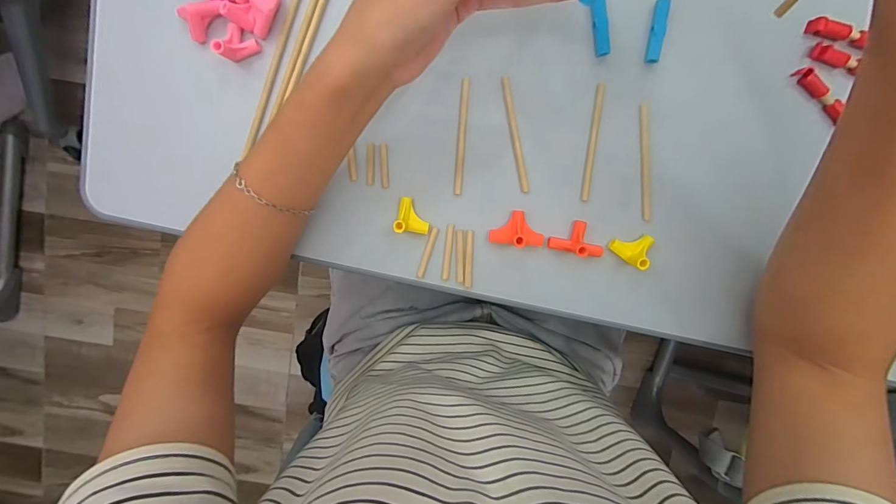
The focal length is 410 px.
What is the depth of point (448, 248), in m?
0.327
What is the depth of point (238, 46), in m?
0.284
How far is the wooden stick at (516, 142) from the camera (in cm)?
31.4
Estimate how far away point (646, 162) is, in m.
0.313
